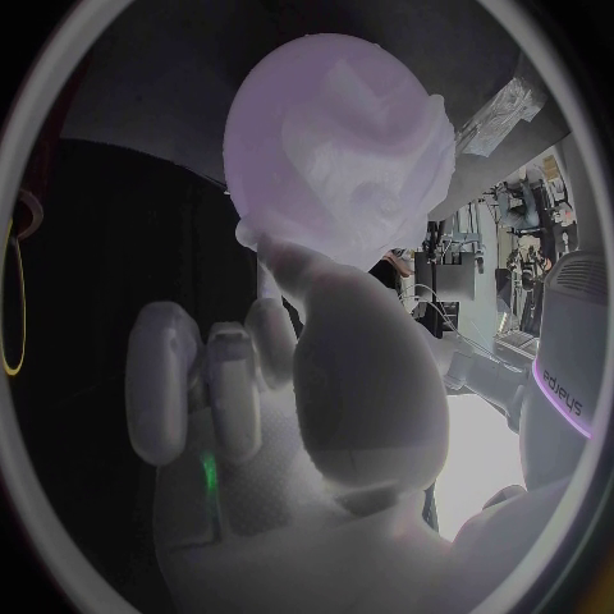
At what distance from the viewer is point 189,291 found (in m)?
0.533

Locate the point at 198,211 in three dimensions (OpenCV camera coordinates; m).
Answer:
(-0.386, -0.285, 0.541)

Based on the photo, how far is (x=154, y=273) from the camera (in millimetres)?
404

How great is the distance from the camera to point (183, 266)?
50.5cm

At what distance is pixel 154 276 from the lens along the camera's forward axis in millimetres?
406

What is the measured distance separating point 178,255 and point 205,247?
0.120 meters

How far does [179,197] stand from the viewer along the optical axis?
1.498ft

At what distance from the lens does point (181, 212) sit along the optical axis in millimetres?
472

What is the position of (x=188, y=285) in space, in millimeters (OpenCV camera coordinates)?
(-398, -58, 527)

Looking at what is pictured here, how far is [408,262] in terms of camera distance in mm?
1543

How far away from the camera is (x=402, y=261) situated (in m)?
1.543

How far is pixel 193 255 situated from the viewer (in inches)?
21.30

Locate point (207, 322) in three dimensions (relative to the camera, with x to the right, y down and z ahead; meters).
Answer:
(-0.363, 0.051, 0.605)
